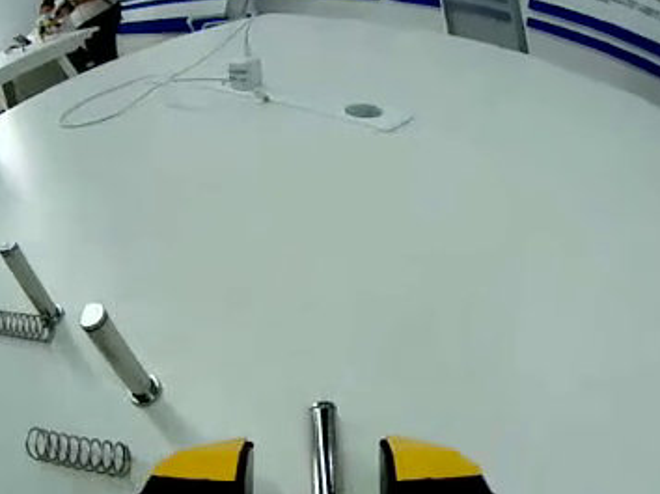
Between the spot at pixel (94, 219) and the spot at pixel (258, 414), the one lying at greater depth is the spot at pixel (94, 219).
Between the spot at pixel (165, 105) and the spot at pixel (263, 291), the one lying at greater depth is the spot at pixel (165, 105).
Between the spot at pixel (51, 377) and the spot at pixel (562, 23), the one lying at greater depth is the spot at pixel (562, 23).
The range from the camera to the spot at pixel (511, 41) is 1.211 m.
